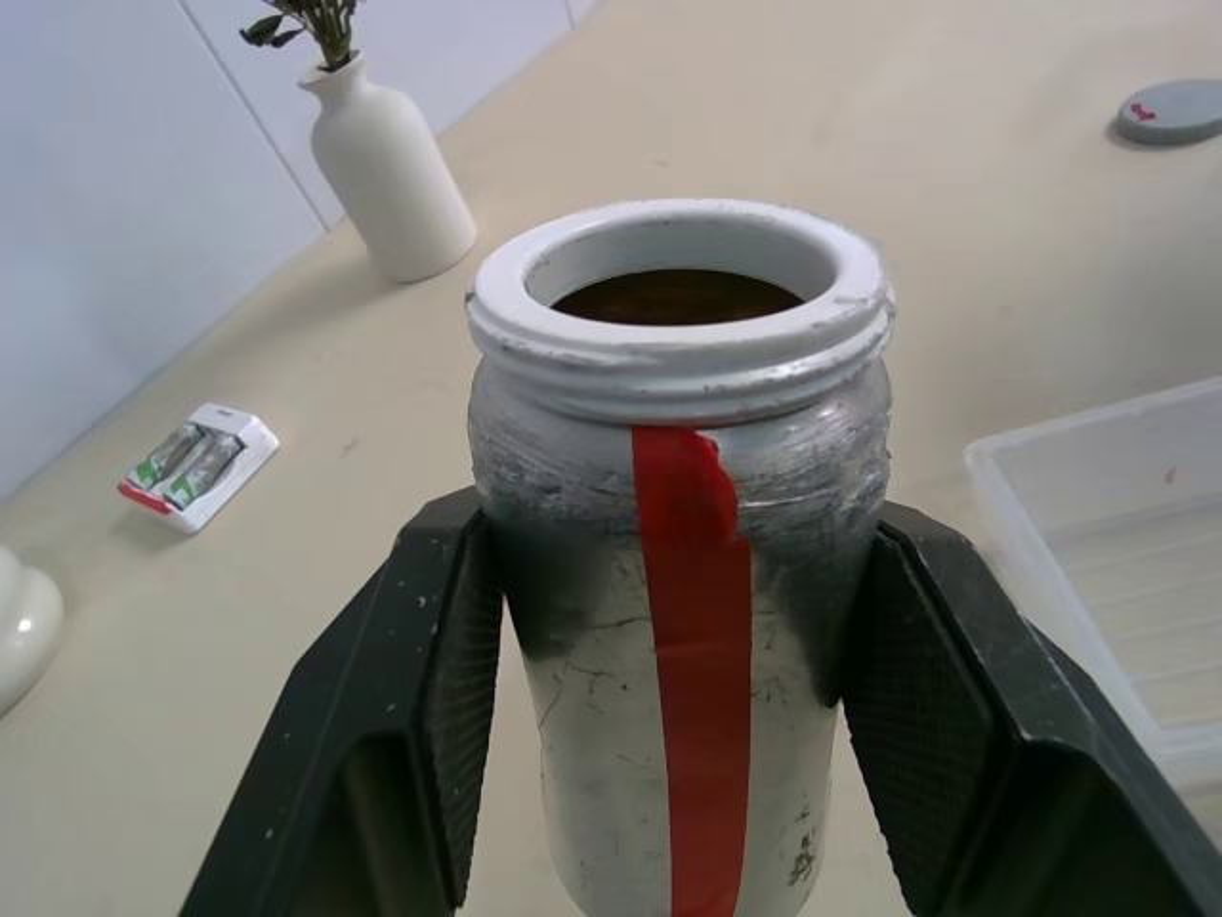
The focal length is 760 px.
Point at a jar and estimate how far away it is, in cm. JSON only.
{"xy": [680, 478], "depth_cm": 6.4}
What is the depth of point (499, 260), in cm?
7.8
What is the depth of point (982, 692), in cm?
6.0
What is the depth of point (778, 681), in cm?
7.7
